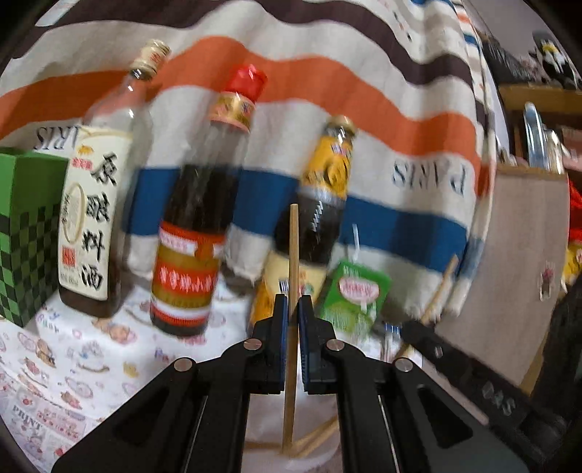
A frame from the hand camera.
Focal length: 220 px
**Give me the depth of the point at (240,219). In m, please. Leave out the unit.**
0.225

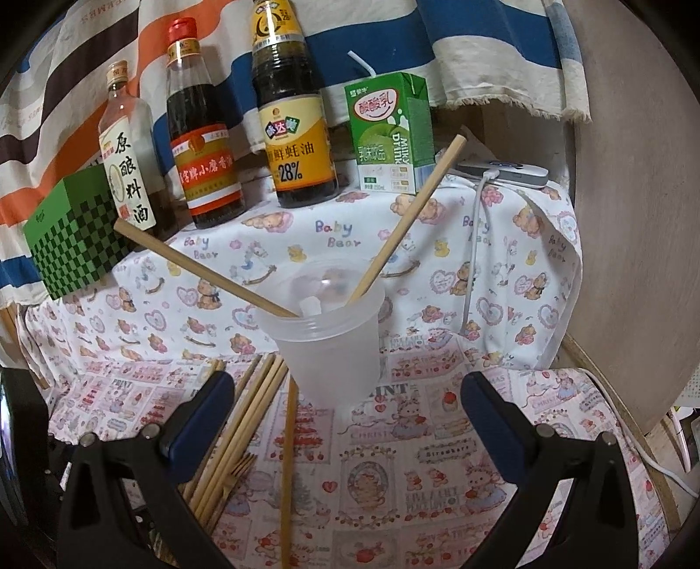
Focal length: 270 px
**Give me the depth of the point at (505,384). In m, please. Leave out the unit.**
0.193

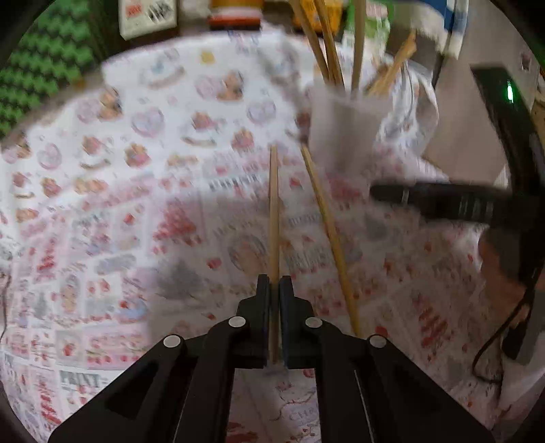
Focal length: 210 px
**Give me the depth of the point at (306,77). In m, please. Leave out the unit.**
0.204

